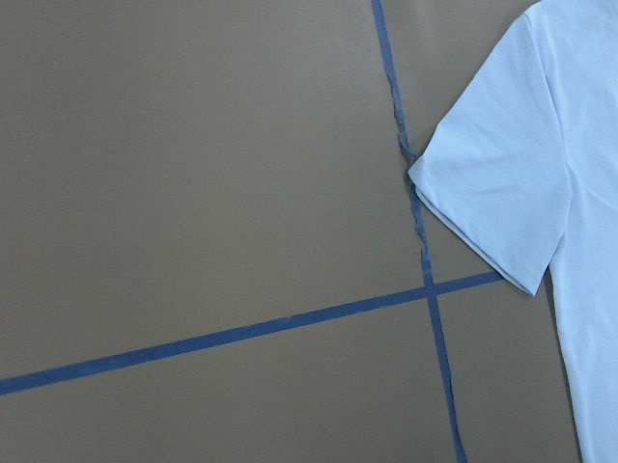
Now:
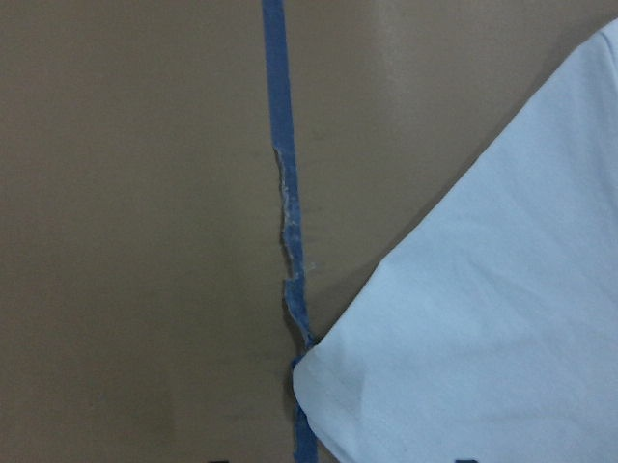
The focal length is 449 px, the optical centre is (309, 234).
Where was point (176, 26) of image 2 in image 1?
[336, 15]
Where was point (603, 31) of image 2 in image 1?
[525, 12]
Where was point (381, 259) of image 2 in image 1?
[438, 123]
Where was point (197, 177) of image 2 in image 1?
[357, 87]
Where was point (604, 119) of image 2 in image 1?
[528, 56]
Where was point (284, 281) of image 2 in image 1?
[398, 134]
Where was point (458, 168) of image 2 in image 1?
[465, 81]
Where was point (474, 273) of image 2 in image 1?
[476, 129]
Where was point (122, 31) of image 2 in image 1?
[314, 18]
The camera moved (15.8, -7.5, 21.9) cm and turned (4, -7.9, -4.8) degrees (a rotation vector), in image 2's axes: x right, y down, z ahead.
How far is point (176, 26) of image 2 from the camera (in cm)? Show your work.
Same point in image 1: (336, 15)
Lens distortion: small
Corrected for the turn = (336, 15) rotated by (-4, 7.9, 4.8) degrees = (414, 54)
Shift in x = 414 - 176 = 238 px
Pixels from centre = 414 - 309 = 105 px
Depth = (focal length * move right - pixels from centre * move ahead) / shift = (449 * 15.8 - 105 * 21.9) / 238 = (7094.2 - 2299.5) / 238 = 4794.7 / 238 = 20.1 cm
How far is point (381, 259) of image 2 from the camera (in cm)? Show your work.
Same point in image 1: (438, 123)
Lens distortion: small
Corrected for the turn = (438, 123) rotated by (-4, 7.9, 4.8) degrees = (514, 165)
Shift in x = 514 - 381 = 133 px
Pixels from centre = 514 - 309 = 205 px
Depth = (focal length * move right - pixels from centre * move ahead) / shift = (449 * 15.8 - 205 * 21.9) / 133 = (7094.2 - 4489.5) / 133 = 2604.7 / 133 = 19.6 cm
